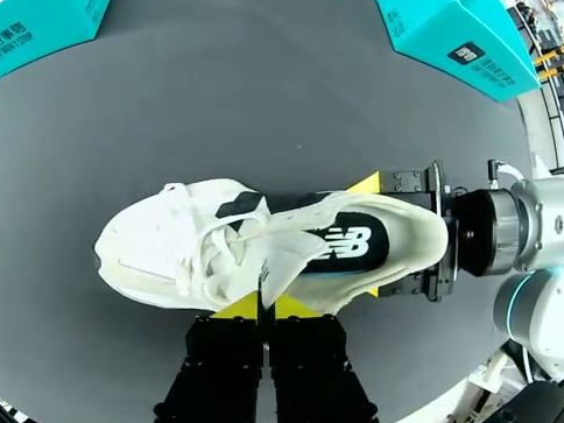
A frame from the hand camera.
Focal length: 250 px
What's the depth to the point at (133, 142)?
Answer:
approximately 20.7 centimetres
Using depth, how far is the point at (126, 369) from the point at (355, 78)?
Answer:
approximately 45.4 centimetres
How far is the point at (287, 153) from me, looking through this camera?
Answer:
approximately 24.5 centimetres
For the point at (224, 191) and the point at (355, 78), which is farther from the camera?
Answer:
the point at (355, 78)
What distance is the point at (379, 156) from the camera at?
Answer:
approximately 27.2 centimetres
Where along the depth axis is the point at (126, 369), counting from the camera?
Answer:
approximately 20.5 centimetres
